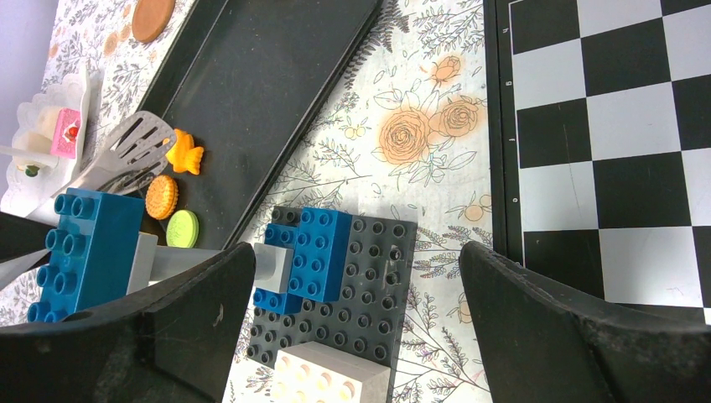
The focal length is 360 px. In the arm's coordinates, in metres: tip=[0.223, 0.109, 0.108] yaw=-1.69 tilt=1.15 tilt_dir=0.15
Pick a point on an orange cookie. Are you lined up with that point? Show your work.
Orange cookie: pixel (161, 196)
Spot straight below the gripper: (440, 260)
Error right in the picture ≈ -0.299 m
Error up in the picture ≈ 0.076 m
Picture right, in the arm's axes = (cos(yaw), sin(yaw)) = (cos(-1.69), sin(-1.69)) = (-0.119, -0.993)
Picture up, in the arm's axes = (-sin(yaw), cos(yaw)) = (0.993, -0.119)
Move = error right × picture right + error up × picture up = -0.299 × (-0.119, -0.993) + 0.076 × (0.993, -0.119) = (0.111, 0.288) m
Target = tip + move = (0.223, 0.109) + (0.111, 0.288) = (0.334, 0.397) m
Length of the move = √(0.111² + 0.288²) = 0.309 m
Lined up (within 0.02 m)? 0.309 ≥ 0.02, so no
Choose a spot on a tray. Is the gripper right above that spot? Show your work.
Tray: pixel (255, 63)
Spot straight below the gripper: (440, 260)
Error right in the picture ≈ -0.182 m
Error up in the picture ≈ 0.204 m
Picture right, in the arm's axes = (cos(yaw), sin(yaw)) = (cos(-1.69), sin(-1.69)) = (-0.119, -0.993)
Picture up, in the arm's axes = (-sin(yaw), cos(yaw)) = (0.993, -0.119)
Move = error right × picture right + error up × picture up = -0.182 × (-0.119, -0.993) + 0.204 × (0.993, -0.119) = (0.224, 0.156) m
Target = tip + move = (0.223, 0.109) + (0.224, 0.156) = (0.447, 0.265) m
Length of the move = √(0.224² + 0.156²) = 0.273 m
Lined up (within 0.02 m)? 0.273 ≥ 0.02, so no
